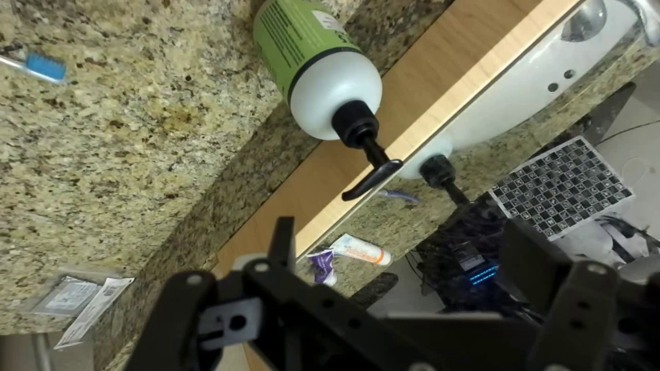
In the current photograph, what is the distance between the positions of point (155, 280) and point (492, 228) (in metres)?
1.042

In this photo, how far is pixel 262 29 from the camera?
11.38 inches

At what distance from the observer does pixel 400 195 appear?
0.652 m

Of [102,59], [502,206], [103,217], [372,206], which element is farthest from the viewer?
[502,206]

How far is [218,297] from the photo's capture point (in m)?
0.110

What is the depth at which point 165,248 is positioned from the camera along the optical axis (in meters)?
0.479

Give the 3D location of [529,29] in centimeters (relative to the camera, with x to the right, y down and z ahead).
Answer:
(12.9, -10.2, 24.5)

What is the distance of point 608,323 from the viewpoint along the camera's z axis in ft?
0.281

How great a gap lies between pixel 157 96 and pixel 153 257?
24.9cm

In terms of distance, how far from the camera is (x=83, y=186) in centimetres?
37.0

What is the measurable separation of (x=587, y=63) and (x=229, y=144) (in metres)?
0.568

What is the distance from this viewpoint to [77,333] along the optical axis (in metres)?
0.550

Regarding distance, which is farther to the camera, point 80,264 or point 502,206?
point 502,206

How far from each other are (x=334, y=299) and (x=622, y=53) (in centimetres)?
74.0

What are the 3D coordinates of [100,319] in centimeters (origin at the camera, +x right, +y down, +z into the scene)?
(-33.2, 19.2, 54.9)

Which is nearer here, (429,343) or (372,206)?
(429,343)

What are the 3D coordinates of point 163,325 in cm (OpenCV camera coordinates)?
(-3.9, 3.3, 8.9)

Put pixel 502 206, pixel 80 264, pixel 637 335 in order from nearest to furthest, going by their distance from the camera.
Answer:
pixel 637 335
pixel 80 264
pixel 502 206

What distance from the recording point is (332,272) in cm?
72.8

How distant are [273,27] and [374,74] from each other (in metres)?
0.087

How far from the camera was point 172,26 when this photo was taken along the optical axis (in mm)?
292

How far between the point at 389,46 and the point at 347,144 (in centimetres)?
11.8

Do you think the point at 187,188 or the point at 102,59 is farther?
the point at 187,188
